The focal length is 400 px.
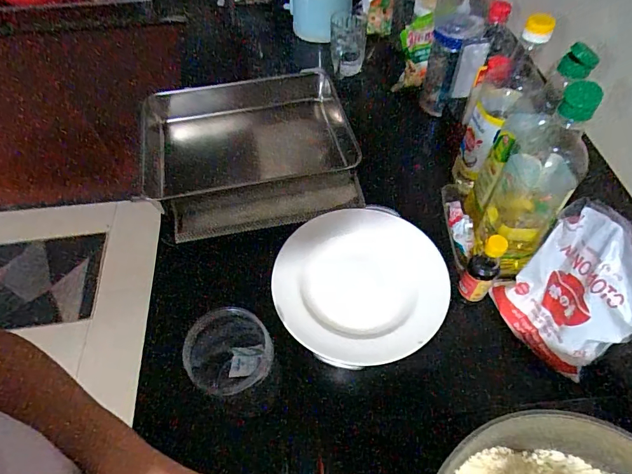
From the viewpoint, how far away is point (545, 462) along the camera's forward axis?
35.9 cm

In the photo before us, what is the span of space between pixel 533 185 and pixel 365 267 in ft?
0.80

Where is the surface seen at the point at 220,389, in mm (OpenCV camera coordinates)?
(-133, 214, 562)

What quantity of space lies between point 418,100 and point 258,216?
1.518 ft

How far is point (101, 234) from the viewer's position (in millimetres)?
1811

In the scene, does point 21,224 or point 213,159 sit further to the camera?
point 21,224

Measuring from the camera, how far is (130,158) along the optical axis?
0.78 metres

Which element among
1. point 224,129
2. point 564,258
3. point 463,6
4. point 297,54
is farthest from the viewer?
point 297,54

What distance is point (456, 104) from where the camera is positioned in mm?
792

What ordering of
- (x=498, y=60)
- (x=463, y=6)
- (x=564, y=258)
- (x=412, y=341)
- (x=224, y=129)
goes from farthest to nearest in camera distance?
(x=224, y=129), (x=463, y=6), (x=498, y=60), (x=564, y=258), (x=412, y=341)

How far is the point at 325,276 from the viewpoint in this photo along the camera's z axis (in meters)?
0.52

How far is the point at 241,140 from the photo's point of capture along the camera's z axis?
0.88 meters

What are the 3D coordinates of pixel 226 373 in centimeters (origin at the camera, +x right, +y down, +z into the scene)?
(-12.6, 19.1, 55.9)

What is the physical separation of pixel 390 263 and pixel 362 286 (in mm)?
51

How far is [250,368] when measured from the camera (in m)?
0.55

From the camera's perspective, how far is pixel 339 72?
989mm

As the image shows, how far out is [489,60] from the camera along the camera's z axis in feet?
2.06

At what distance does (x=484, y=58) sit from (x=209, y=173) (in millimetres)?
583

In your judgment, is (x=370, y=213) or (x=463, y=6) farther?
(x=463, y=6)

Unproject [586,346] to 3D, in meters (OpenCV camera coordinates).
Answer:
(0.328, 0.133, 0.486)

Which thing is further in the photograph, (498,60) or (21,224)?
(21,224)

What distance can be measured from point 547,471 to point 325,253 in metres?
0.32

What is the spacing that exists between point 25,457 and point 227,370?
33.2 cm
